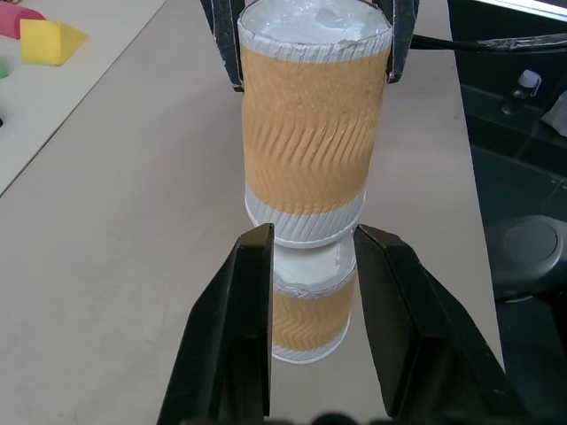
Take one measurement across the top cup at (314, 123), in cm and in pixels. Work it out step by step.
Actual size ~ 4.6 cm
Edge pixels: (243, 123), (376, 123)
Size in pixels = 376 - 243 = 133 px
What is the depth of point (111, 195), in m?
0.284
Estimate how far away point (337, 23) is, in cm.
10.1
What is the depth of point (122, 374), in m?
0.205
